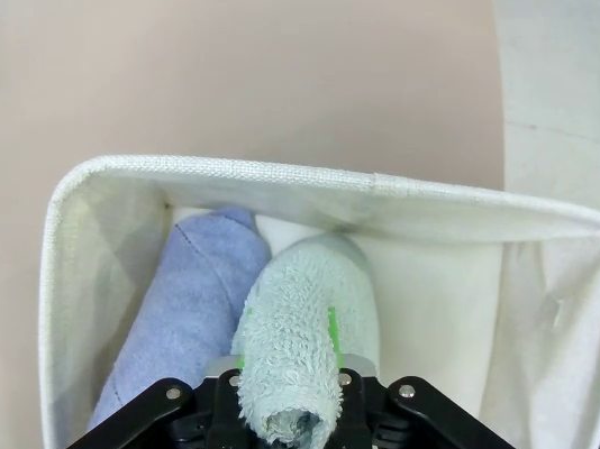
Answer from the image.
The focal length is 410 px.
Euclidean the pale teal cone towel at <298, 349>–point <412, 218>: 12.4 centimetres
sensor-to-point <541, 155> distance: 115.8 centimetres
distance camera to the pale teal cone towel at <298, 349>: 10.0 centimetres
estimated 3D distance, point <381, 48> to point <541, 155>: 112.6 centimetres
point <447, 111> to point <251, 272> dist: 19.2 centimetres
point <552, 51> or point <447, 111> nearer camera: point <447, 111>
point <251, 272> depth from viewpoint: 24.8 centimetres
